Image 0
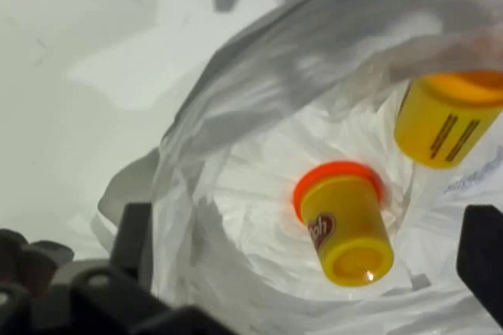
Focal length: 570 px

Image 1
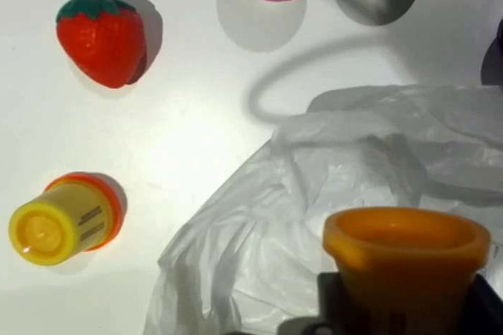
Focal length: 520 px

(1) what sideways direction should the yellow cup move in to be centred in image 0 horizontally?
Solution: Left.
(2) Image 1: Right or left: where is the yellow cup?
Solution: Left.
